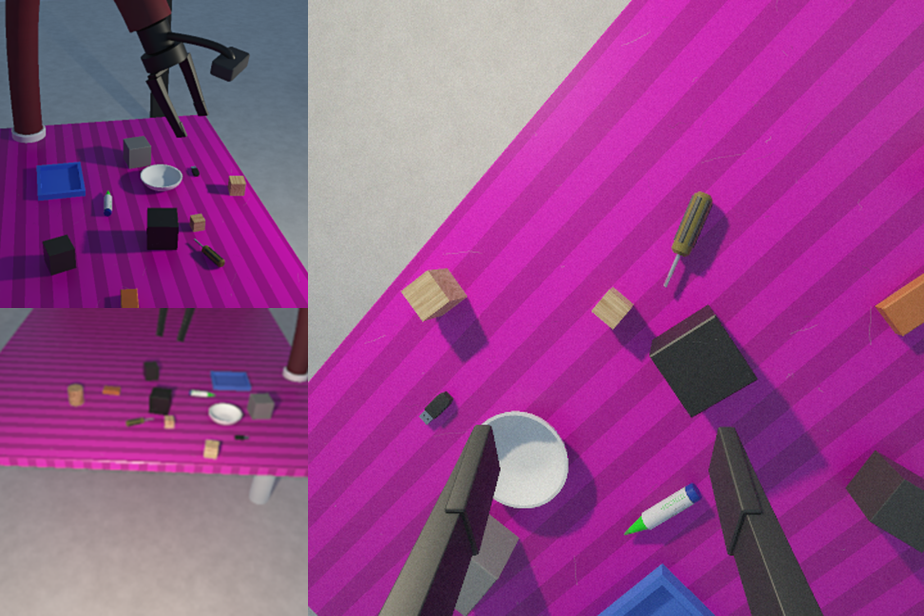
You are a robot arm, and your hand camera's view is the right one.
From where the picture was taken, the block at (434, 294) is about 368 millimetres away.
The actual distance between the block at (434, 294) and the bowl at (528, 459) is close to 186 millimetres.
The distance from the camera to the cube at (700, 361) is 319 millimetres.
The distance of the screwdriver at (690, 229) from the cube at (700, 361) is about 111 millimetres.
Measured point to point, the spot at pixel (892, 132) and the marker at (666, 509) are 378 millimetres apart.
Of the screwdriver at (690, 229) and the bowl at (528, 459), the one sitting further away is the bowl.
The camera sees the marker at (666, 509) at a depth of 390 millimetres.
